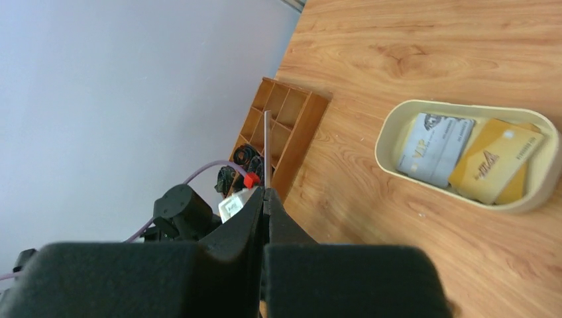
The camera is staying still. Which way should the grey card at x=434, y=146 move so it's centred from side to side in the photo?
left

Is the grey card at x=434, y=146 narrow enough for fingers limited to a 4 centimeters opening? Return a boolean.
false

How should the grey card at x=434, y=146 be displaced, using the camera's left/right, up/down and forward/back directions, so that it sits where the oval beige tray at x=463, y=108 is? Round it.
right 2 centimeters / up 4 centimeters / back 3 centimeters

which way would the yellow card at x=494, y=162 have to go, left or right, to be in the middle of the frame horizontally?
left

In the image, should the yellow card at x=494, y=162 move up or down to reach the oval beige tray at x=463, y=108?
up

